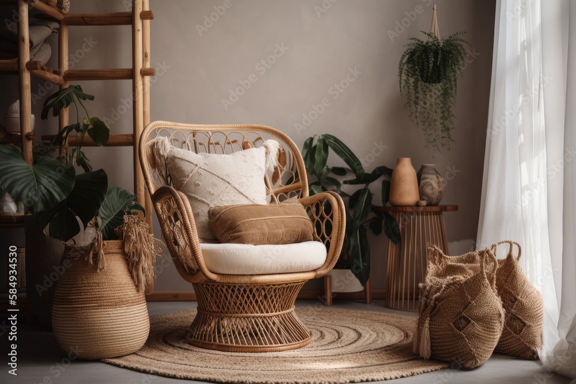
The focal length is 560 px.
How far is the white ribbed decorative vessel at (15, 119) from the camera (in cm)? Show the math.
Edges: (18, 99), (18, 133)
True size ≈ 18.1 cm
Size in pixels = 133 - 99 = 34 px
Distance = focal length · true size / size in pixels = 560 · 18.1 / 34 = 298.1 cm
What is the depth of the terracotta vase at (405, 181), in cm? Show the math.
Edges: (405, 157), (404, 206)
True size ≈ 27.7 cm
Size in pixels = √((405 - 404)² + (206 - 157)²) = 49 px
Distance = focal length · true size / size in pixels = 560 · 27.7 / 49 = 316.6 cm
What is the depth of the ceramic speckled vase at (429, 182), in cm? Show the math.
Edges: (428, 164), (433, 205)
True size ≈ 24.0 cm
Size in pixels = √((433 - 428)² + (205 - 164)²) = 41 px
Distance = focal length · true size / size in pixels = 560 · 24.0 / 41 = 327.8 cm
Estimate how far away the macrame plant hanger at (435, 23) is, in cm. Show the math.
Edges: (434, 4), (438, 38)
True size ≈ 20.5 cm
Size in pixels = √((438 - 434)² + (38 - 4)²) = 34 px
Distance = focal length · true size / size in pixels = 560 · 20.5 / 34 = 337.6 cm
